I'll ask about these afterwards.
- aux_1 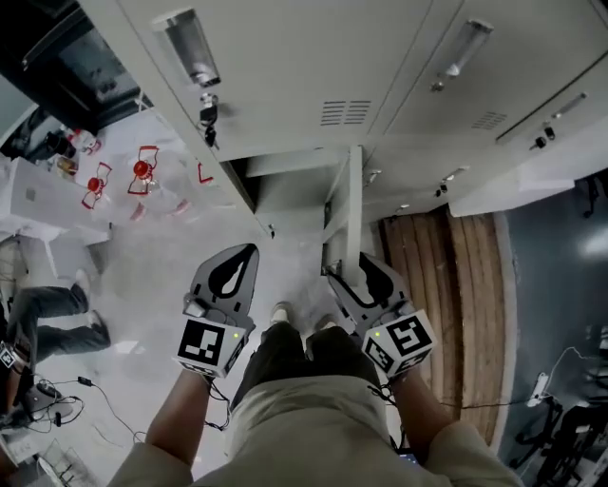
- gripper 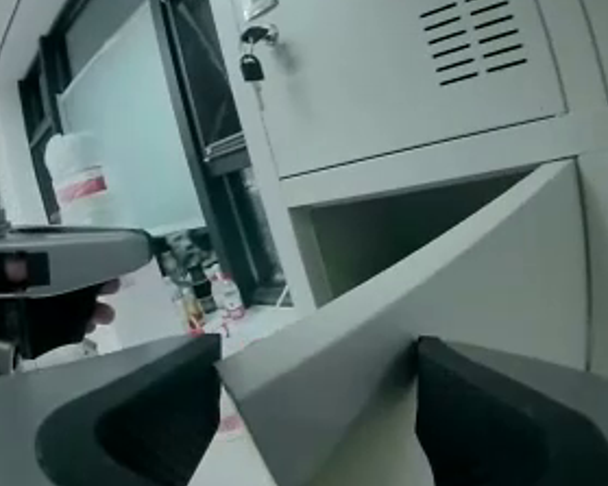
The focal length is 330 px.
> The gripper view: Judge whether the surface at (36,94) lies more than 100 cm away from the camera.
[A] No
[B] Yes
[B] Yes
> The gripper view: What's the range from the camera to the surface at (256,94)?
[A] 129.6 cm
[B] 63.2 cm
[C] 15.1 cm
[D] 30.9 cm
[D] 30.9 cm
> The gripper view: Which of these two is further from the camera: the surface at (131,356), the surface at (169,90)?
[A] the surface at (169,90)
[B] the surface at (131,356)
[A] the surface at (169,90)
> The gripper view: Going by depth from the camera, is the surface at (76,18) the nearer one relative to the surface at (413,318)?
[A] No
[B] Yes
[A] No
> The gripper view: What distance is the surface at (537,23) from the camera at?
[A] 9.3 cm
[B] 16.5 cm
[B] 16.5 cm
